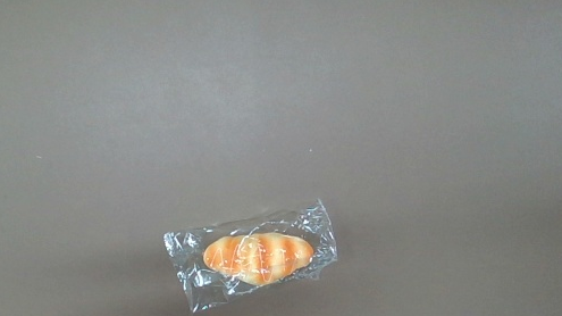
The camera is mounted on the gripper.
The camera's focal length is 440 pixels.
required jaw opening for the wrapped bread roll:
64 millimetres
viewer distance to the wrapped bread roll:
536 millimetres
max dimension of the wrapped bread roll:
134 millimetres
